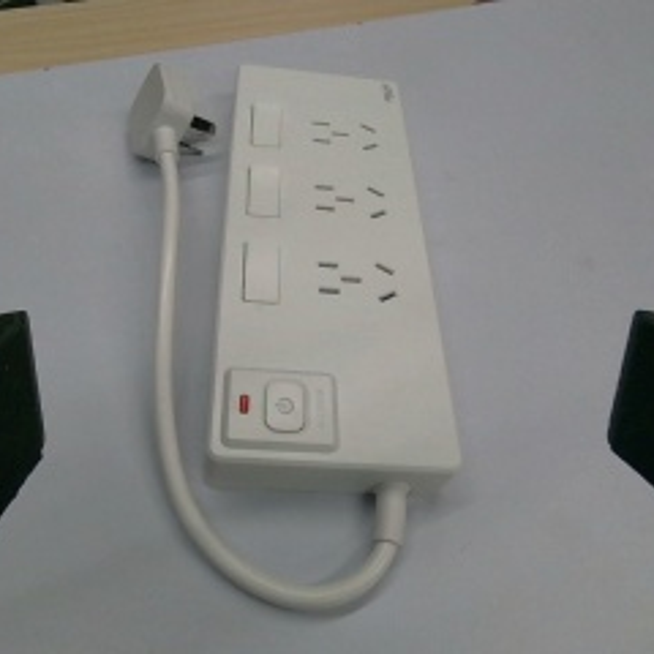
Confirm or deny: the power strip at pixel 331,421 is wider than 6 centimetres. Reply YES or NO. YES.
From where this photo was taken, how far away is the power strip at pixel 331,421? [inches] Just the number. 7.7
